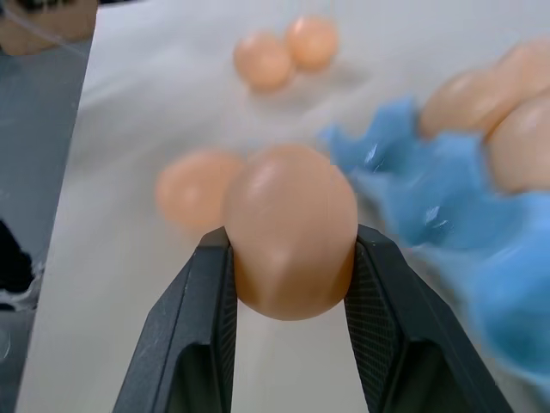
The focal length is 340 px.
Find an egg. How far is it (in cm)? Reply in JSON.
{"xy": [290, 204], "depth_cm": 7.9}
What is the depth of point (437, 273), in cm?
15.2
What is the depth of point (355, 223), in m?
0.083
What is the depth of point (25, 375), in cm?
15.3
